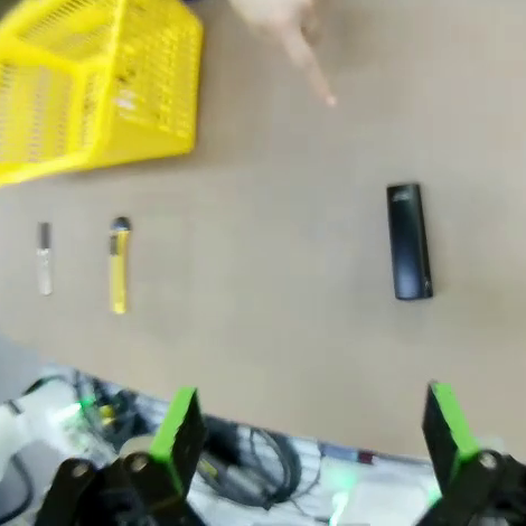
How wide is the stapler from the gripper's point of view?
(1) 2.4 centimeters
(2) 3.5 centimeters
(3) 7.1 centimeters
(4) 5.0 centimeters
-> 2
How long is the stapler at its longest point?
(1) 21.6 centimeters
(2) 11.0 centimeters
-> 2
